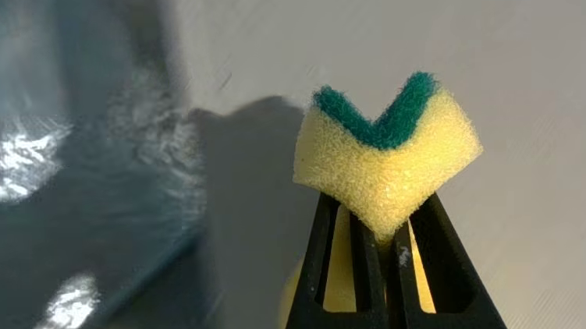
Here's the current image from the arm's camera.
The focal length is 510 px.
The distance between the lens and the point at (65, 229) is 16.3 inches.
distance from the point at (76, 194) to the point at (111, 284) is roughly 3.1 inches
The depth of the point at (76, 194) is 16.8 inches.
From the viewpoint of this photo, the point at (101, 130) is 17.7 inches away.
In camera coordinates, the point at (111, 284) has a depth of 16.2 inches.
